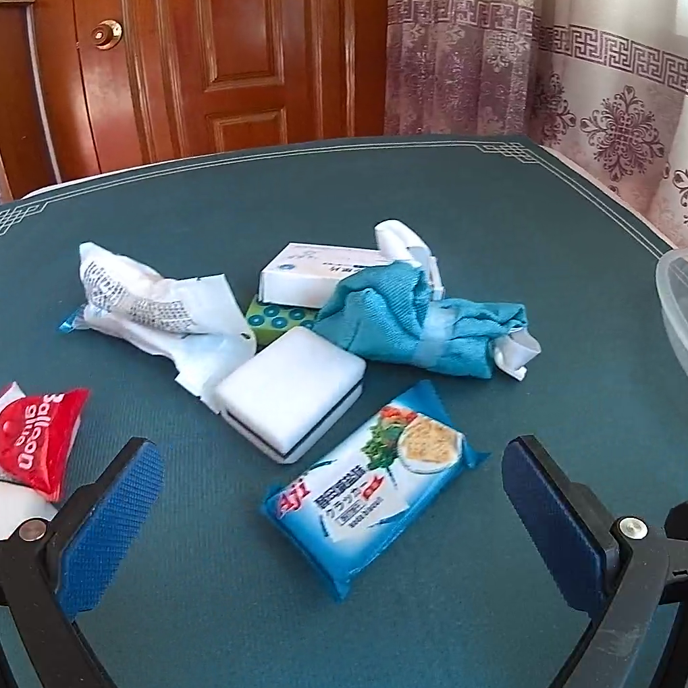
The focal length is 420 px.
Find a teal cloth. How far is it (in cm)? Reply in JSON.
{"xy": [383, 315], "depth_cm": 17.8}
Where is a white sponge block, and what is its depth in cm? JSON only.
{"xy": [296, 388], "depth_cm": 18.5}
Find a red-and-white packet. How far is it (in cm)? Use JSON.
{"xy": [26, 437], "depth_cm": 15.9}
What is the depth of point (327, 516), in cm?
14.7
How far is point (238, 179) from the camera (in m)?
0.413
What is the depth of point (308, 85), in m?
0.877
